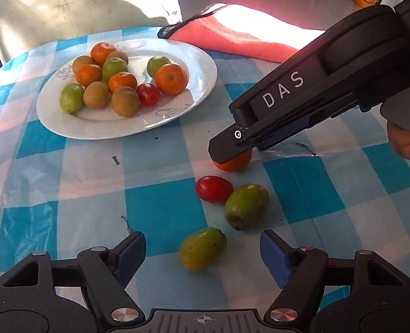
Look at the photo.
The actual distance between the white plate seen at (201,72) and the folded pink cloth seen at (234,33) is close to 4 inches.
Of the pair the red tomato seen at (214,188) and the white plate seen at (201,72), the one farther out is the white plate.
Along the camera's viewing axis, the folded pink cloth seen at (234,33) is 13 inches out.
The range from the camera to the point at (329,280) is 3 inches.
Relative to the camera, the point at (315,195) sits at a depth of 8 inches.
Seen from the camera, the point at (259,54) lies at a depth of 13 inches.
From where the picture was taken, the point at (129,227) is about 7 inches away.
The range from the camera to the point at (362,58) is 3 inches.
